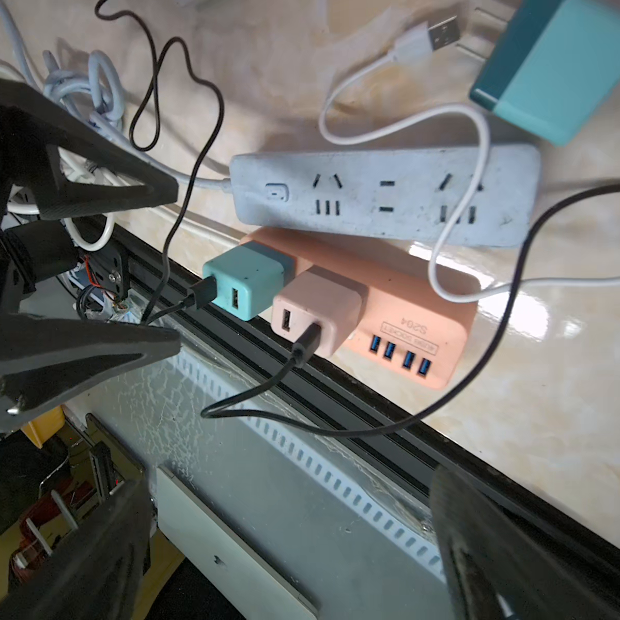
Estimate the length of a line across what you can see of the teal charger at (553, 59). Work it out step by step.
True span ≈ 4.5 cm
Edge pixels: (503, 32), (609, 91)
Span in pixels = √((609 − 503)² + (91 − 32)²) = 121 px
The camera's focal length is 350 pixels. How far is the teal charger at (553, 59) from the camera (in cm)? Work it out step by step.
Distance = focal length × true span ÷ span in pixels = 350 × 4.5 ÷ 121 = 13.0 cm
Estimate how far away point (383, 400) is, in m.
0.28
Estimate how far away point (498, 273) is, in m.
0.20
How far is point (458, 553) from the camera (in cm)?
8.3
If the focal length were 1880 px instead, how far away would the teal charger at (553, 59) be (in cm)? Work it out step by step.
Distance = focal length × true span ÷ span in pixels = 1880 × 4.5 ÷ 121 = 69.9 cm
